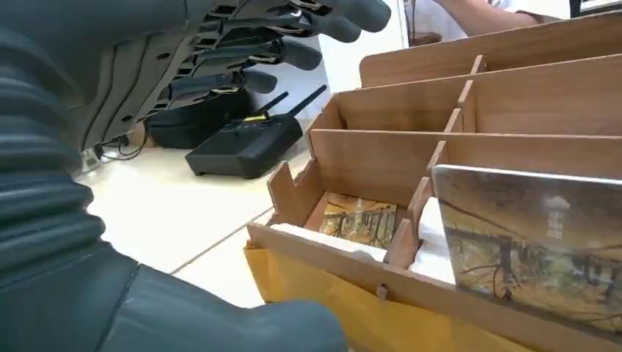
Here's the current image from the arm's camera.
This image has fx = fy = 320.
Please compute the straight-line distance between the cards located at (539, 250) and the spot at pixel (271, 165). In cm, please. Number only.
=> 41.1
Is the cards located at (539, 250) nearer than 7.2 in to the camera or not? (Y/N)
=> Y
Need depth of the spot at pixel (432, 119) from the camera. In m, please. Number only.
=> 0.211
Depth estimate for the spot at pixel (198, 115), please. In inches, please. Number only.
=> 28.6
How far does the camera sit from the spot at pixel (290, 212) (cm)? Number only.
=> 22.6
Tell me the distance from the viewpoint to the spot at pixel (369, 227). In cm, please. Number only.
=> 20.5
